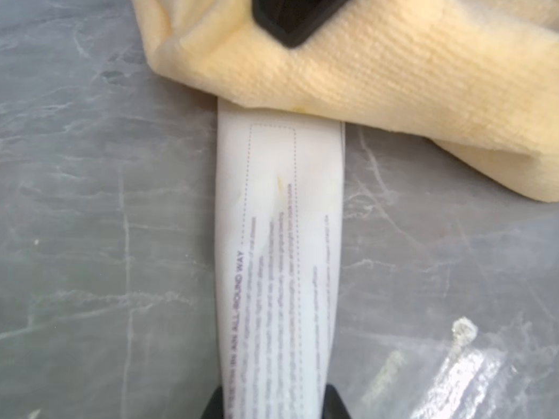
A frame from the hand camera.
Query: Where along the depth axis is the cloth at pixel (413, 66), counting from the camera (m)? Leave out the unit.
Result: 0.095
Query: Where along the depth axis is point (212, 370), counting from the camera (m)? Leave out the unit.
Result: 0.104
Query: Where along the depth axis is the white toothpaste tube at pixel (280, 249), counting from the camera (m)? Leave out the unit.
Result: 0.106
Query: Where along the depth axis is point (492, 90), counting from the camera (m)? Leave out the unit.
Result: 0.101
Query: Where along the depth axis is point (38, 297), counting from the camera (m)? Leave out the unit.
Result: 0.106
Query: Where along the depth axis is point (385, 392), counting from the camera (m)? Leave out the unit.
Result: 0.108
